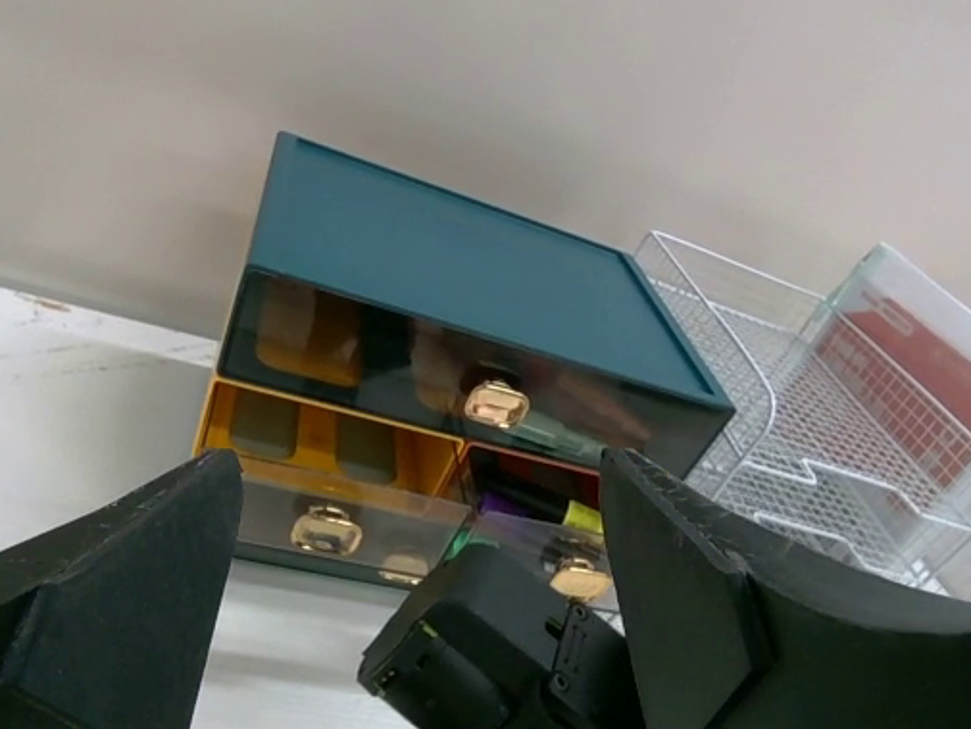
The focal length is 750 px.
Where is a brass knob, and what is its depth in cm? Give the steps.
Location: (325, 529)
Endpoints: (294, 525), (362, 533)
Size in pixels = √((362 − 294)² + (533 − 525)²) = 68 px
Physical size ≈ 3.8 cm
Depth = focal length × physical size / size in pixels = 750 × 3.8 / 68 = 41.9 cm
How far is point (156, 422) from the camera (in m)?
0.612
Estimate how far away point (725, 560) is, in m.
0.086
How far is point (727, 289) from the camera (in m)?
0.785
